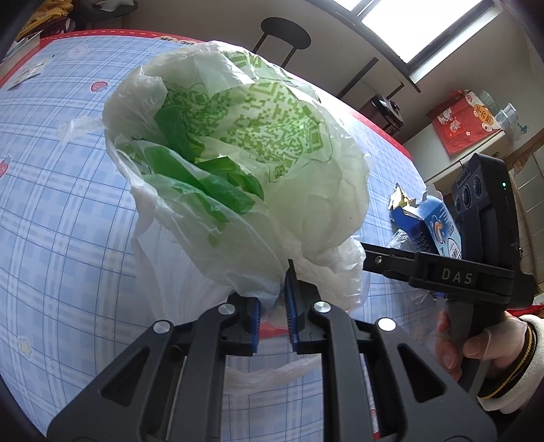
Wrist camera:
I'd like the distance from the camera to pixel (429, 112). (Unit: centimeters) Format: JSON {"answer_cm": 126.0}
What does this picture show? A black gripper is holding a crumpled, translucent white and green plastic bag above a table with a blue checked cloth.
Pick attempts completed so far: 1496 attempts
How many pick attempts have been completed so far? 1496 attempts
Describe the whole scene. A black two-fingered gripper holds up a crumpled, see-through bag with green patches over a table covered in a blue and white checked cloth with a red edge. A person's hand is at the right beside a black handle, and some blue packaging lies on the table near it. Dark stools and a bright window or door are in the background.
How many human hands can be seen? One hand is visible.
